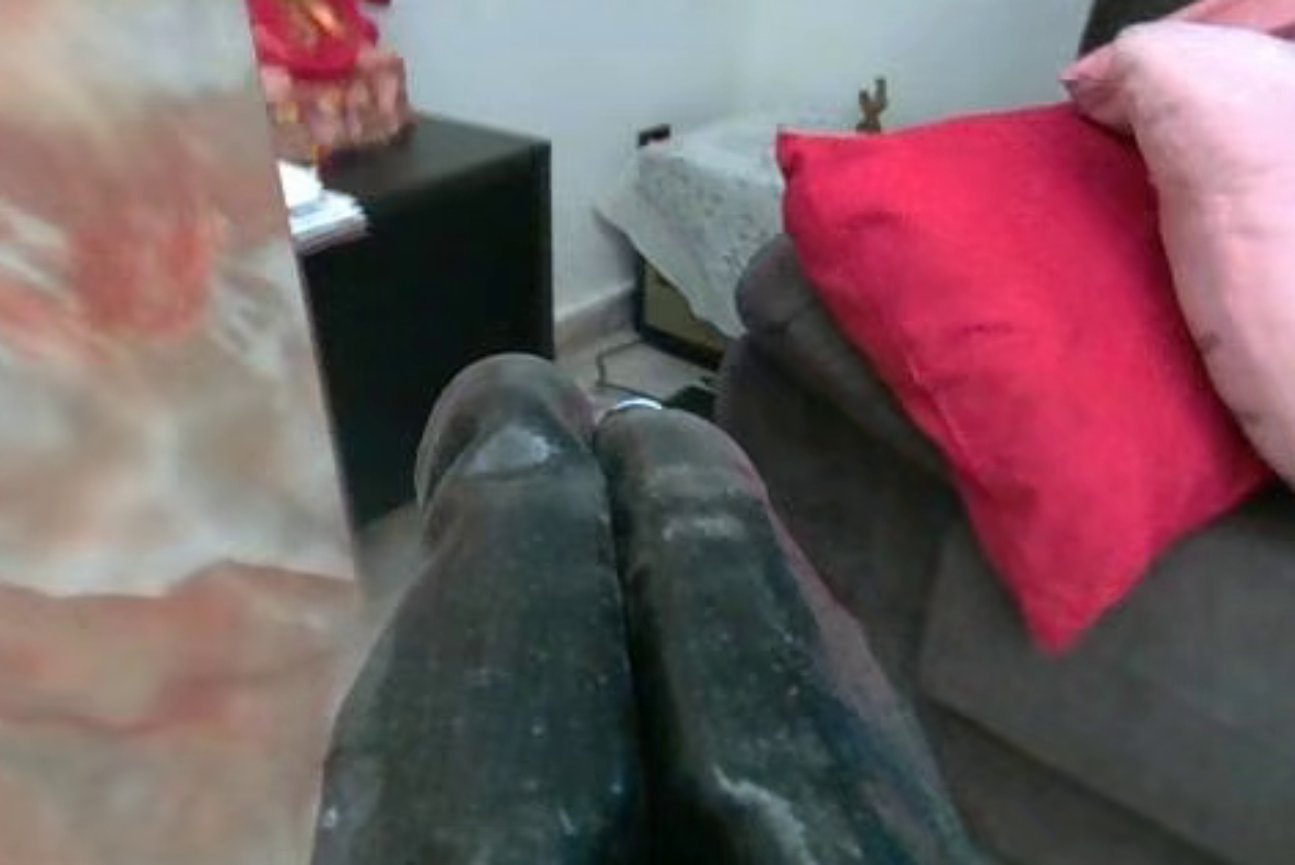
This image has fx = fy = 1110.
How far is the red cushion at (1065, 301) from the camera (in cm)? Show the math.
Real size ≈ 20.7 cm
Opposite edges: (907, 402), (1160, 242)
Size in pixels = √((1160 − 907)² + (402 − 242)²) = 299 px
Distance = focal length × real size / size in pixels = 1110 × 20.7 / 299 = 76.8 cm
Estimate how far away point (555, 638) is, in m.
0.061
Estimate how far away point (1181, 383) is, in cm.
70.2
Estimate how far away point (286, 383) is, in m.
0.276
